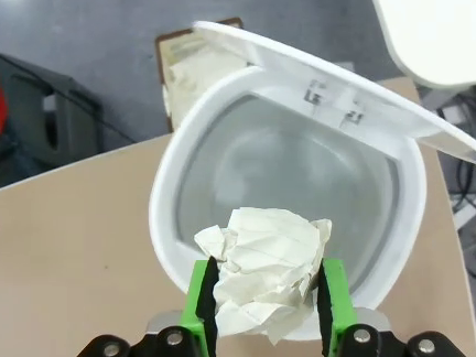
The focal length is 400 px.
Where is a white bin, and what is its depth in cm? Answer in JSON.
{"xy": [247, 143], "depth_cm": 22.9}
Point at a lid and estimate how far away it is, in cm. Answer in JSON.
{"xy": [357, 119], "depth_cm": 19.7}
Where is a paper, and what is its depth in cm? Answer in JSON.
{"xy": [269, 251], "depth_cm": 13.5}
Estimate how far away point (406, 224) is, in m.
0.20
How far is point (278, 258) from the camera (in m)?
0.13
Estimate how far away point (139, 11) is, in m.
1.25
